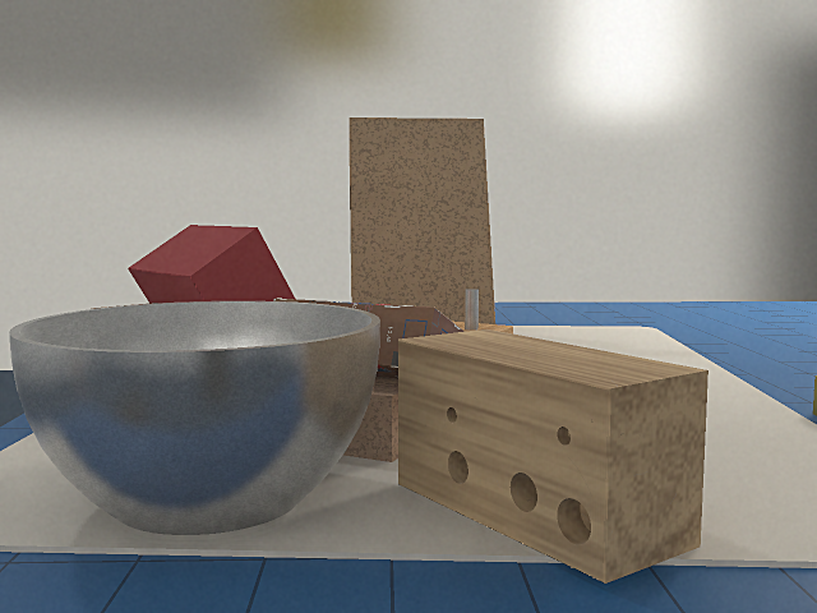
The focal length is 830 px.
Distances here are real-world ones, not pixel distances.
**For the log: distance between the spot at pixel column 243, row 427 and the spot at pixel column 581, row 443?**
4 in

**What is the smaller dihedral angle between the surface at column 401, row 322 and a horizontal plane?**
67 deg

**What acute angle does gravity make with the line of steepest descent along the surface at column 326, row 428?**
20 deg

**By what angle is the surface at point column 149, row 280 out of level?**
59 deg

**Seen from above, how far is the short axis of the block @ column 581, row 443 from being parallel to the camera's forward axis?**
55 deg

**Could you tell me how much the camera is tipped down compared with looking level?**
7 deg

